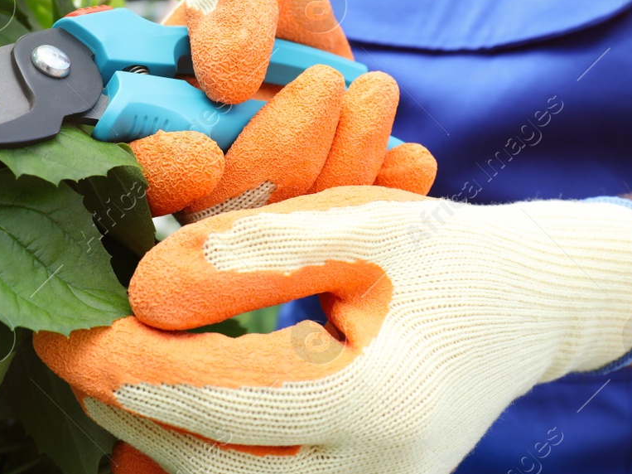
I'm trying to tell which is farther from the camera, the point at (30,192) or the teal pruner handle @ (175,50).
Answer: The teal pruner handle @ (175,50)
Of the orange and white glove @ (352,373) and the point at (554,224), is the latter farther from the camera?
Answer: Yes
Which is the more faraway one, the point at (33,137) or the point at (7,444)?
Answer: The point at (7,444)
